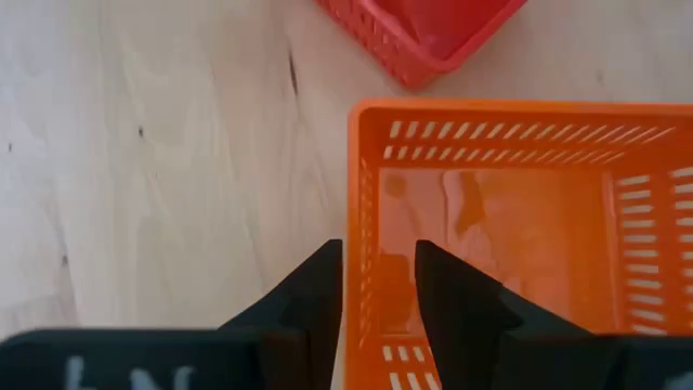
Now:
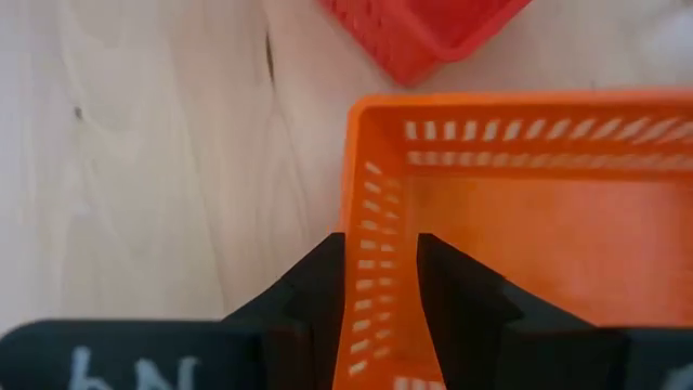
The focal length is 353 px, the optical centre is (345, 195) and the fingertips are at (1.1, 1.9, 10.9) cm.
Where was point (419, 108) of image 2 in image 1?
[412, 111]
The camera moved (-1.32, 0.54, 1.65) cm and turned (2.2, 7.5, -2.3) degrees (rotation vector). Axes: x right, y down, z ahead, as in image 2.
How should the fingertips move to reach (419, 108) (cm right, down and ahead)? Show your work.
Match in image 1: (412, 111)
Lens distortion: small
Corrected for the turn = (412, 111) rotated by (-2.2, -7.5, 2.3) degrees = (368, 128)
Shift in x = 368 - 419 = -51 px
Pixels from centre = 368 - 345 = 23 px
Depth = (focal length · move right - pixels from centre · move ahead) / shift = (353 · (-1.32) - 23 · 1.65) / (-51) = (-465.96 - 37.95) / (-51) = -503.91 / (-51) = 9.9 cm
Right of the camera = (x - centre x) · depth / focal length = (419 - 345) · 9.9 / 353 = 2.1 cm
Down from the camera = (y - centre y) · depth / focal length = (108 - 195) · 9.9 / 353 = -2.4 cm
From the fingertips = (right, down, depth) - fingertips = (2.1, -2.4, 9.9) - (1.1, 1.9, 10.9) = (1.0, -4.3, -1.0) cm
If I closed now, would that point be between the fingertips? no
